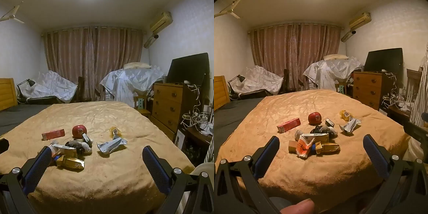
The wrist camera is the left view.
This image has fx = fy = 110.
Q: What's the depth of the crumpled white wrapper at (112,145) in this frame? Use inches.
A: 17.3
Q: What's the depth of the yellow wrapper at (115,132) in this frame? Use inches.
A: 21.7
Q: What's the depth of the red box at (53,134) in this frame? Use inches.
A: 21.0
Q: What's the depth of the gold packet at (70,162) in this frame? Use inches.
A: 13.2
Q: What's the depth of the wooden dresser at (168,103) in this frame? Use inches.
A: 54.2
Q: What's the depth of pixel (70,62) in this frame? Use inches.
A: 102.0
